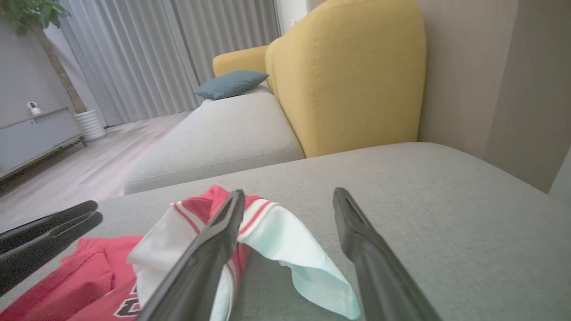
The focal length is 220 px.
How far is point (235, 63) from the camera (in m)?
2.633
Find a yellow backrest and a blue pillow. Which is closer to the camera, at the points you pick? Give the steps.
Yellow backrest: pixel (345, 61), depth ≈ 49.6 cm
Blue pillow: pixel (233, 84), depth ≈ 163.8 cm
Comparison: 49.6 < 163.8
Closer: yellow backrest
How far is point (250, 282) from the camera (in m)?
0.230
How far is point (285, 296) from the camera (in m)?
0.214
